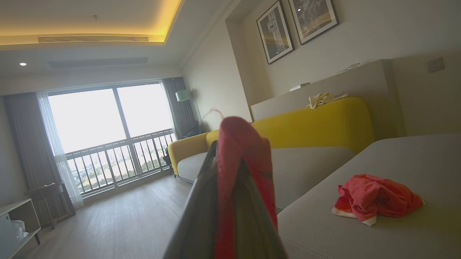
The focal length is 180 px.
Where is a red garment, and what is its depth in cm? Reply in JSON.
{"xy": [373, 195], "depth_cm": 43.5}
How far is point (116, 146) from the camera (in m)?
3.093
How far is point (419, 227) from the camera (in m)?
0.367
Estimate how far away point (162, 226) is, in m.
1.459
